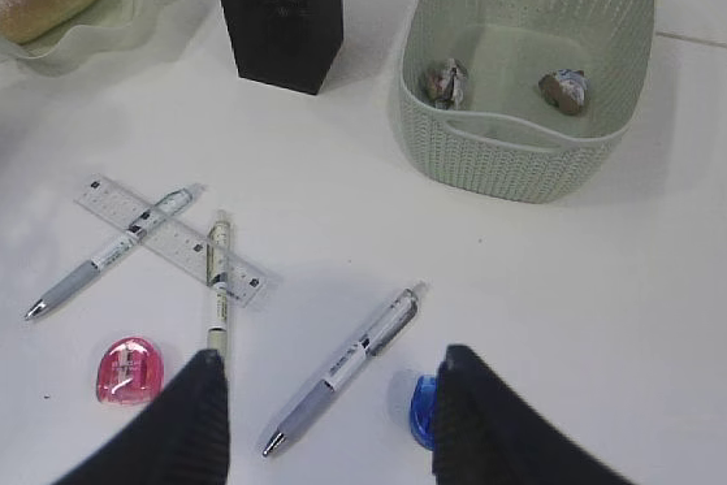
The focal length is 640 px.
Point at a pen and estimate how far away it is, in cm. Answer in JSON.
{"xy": [389, 324], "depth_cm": 41.4}
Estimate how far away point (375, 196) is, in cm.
47.6
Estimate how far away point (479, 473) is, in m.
0.092
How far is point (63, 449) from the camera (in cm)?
39.2
